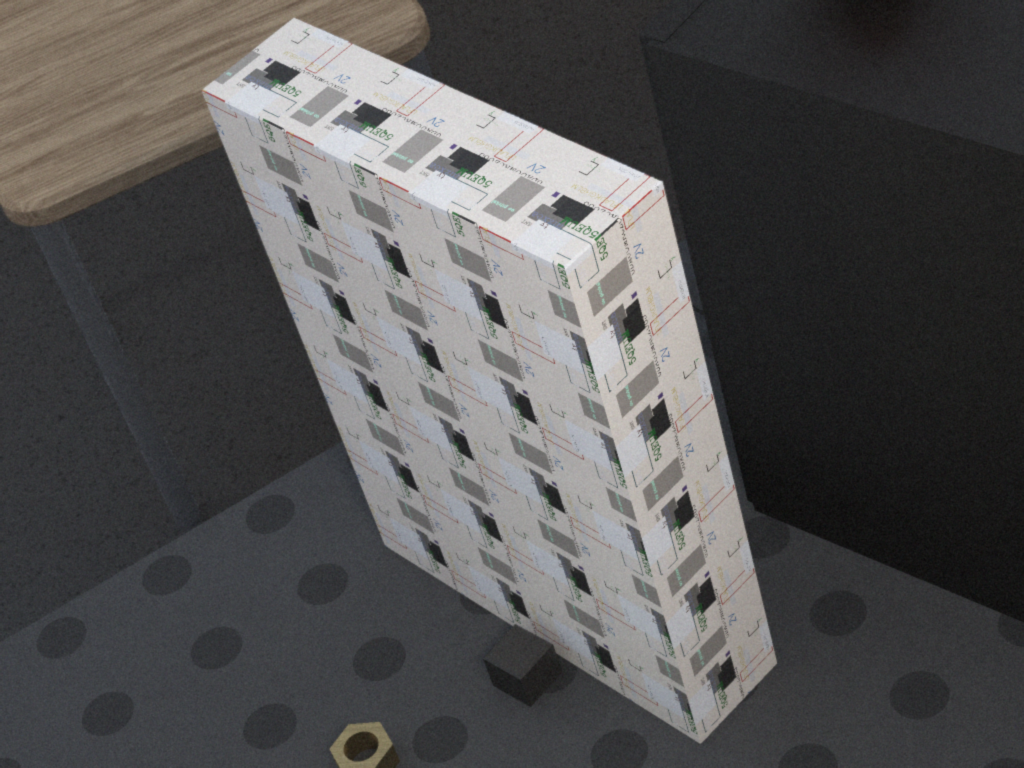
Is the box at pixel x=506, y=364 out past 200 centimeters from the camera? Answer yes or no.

No

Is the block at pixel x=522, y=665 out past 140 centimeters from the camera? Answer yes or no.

No

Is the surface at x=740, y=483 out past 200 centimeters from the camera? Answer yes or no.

No

